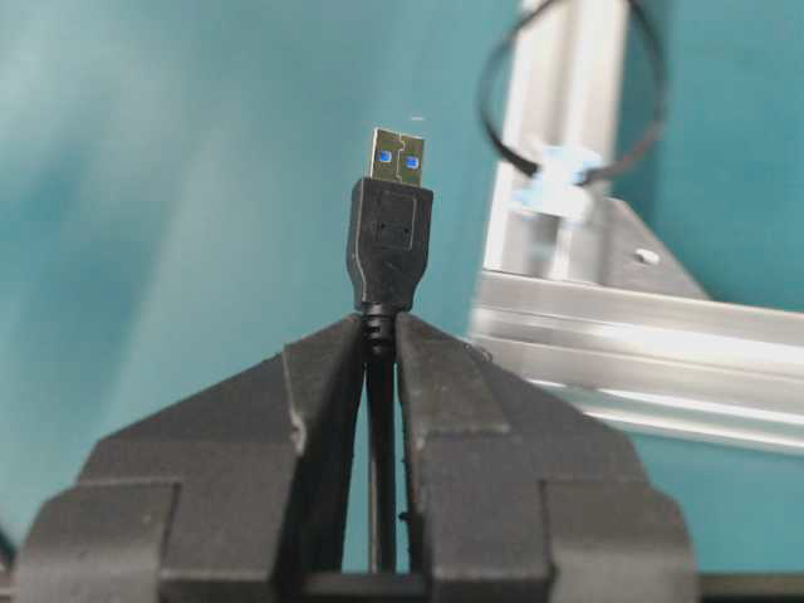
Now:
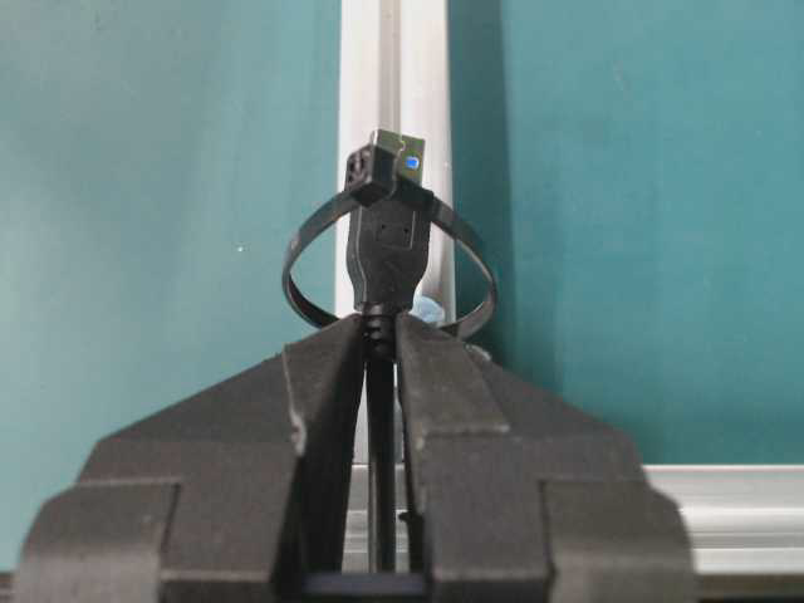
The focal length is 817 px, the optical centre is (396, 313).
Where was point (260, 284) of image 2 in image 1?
[429, 146]
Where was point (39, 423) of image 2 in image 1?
[231, 232]
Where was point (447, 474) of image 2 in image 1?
on the gripper
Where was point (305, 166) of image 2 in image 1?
[478, 56]
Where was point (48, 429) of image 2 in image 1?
[238, 237]
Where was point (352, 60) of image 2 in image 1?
out of view
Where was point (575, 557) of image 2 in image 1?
on the gripper
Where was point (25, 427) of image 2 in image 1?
[219, 234]
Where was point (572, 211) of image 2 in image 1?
[714, 119]
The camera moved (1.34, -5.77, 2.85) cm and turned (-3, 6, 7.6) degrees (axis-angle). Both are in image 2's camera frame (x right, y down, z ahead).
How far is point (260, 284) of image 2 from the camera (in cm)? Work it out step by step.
In image 1: (429, 146)
Lens distortion: small
Without the rotation = (429, 146) rotated by (3, -6, -7.6) degrees = (318, 103)
Disparity in y = 103 - 284 = -181 px
Pixels from centre = 103 - 313 = -210 px
Depth = (focal length · move down - pixels from centre · move ahead) / disparity = (817 · (-5.77) - (-210) · 2.85) / (-181) = (-4714.09 - (-598.5)) / (-181) = -4115.59 / (-181) = 22.7 cm
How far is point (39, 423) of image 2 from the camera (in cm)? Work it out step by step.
In image 1: (231, 232)
Lens distortion: small
Without the rotation = (231, 232) rotated by (3, -6, -7.6) degrees = (126, 215)
Disparity in y = 215 - 423 = -208 px
Pixels from centre = 215 - 313 = -98 px
Depth = (focal length · move down - pixels from centre · move ahead) / disparity = (817 · (-5.77) - (-98) · 2.85) / (-208) = (-4714.09 - (-279.3)) / (-208) = -4434.79 / (-208) = 21.3 cm
